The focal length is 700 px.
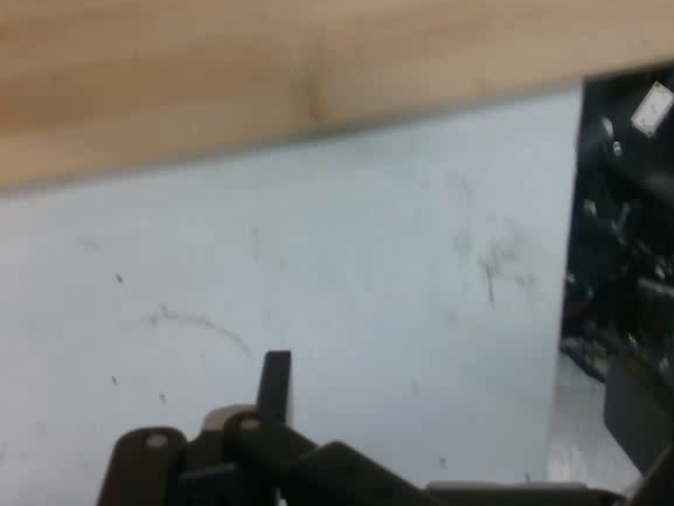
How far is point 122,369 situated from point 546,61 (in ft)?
0.823

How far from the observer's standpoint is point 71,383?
33.8 cm

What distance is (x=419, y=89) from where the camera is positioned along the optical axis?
0.338 metres

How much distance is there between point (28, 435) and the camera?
33.9cm

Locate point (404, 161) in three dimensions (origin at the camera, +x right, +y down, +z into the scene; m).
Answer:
(0.033, -0.044, 0.342)

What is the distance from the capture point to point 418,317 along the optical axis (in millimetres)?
345

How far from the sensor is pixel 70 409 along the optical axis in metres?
0.339

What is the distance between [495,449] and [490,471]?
1.1 centimetres

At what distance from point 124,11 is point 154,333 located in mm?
152

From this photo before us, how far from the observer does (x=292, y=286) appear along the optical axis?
341mm

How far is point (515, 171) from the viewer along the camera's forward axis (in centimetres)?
34.5

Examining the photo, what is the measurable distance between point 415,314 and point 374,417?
0.177 feet

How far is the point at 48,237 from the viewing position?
1.098 ft

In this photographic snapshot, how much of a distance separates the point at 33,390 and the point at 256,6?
0.211 meters

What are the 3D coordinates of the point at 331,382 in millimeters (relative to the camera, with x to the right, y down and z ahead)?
(-3, 63, 345)

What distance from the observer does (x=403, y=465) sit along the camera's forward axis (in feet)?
1.144

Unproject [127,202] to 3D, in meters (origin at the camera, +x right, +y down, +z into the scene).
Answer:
(-0.100, -0.024, 0.336)

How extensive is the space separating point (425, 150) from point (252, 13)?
0.342 feet
